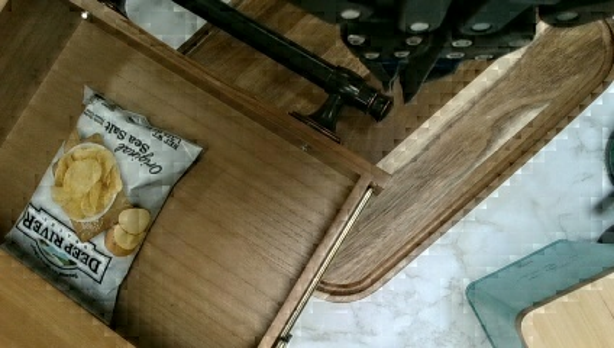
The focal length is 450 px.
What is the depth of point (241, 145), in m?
0.431
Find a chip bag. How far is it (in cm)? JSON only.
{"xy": [76, 237], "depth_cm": 40.3}
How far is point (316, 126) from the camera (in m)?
0.352
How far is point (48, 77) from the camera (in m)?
0.449
